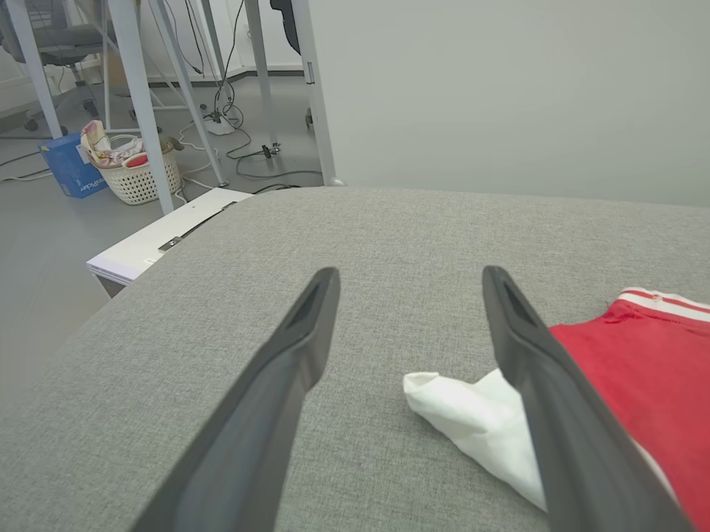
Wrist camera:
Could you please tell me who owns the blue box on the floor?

I'm afraid I can't tell who owns the blue box from this photo.

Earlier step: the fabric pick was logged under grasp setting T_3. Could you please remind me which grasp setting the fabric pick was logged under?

The fabric pick was logged under grasp setting T_3.

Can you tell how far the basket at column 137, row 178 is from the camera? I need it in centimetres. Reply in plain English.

Depth: 126cm.

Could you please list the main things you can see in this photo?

I can see two gripper fingers, red and white fabric on a grey surface, a woven-looking basket, a blue box, cables, a chair and some metal legs.

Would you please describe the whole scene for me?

The gripper's two dark fingers reach over a grey, textured surface, with red and white fabric lying towards the right. A pale panel stands behind the surface. In the background on the left, there are a basket, a blue box, cables and metal legs on a grey floor.

